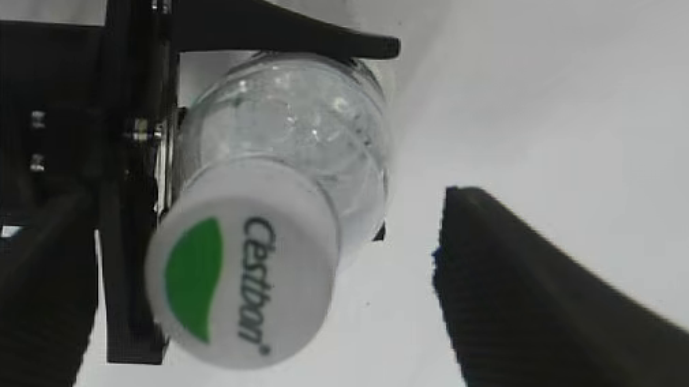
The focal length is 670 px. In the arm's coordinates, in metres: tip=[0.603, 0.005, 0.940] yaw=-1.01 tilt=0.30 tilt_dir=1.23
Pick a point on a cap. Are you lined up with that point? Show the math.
Cap: at (258, 323)
Where the gripper would land: (269, 240)
Gap right in the picture ≈ 0.000 m
Gap up in the picture ≈ -0.007 m
Picture right, in the arm's axes = (cos(yaw), sin(yaw)) = (cos(-1.01), sin(-1.01)) = (0.532, -0.847)
Picture up, in the arm's axes = (-sin(yaw), cos(yaw)) = (0.847, 0.532)
Move = gap right * picture right + gap up * picture up = 0.000 * (0.532, -0.847) + (-0.007) * (0.847, 0.532) = (-0.006, -0.004) m
Goal = tip + move = (0.603, 0.005) + (-0.006, -0.004) = (0.597, 0.001) m
Distance to move = sqrt((-0.006)^2 + (-0.004)^2) = 0.007 m
Lined up (within 0.02 m)? 0.007 < 0.02, so yes
